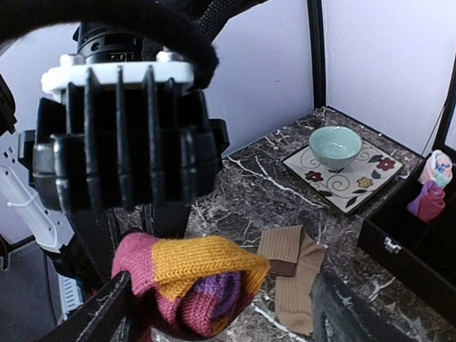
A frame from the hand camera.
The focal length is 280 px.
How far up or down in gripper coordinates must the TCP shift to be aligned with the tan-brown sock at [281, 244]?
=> down by 27.5 centimetres
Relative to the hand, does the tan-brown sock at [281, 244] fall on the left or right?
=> right
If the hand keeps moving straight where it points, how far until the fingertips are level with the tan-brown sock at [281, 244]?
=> 28.6 centimetres
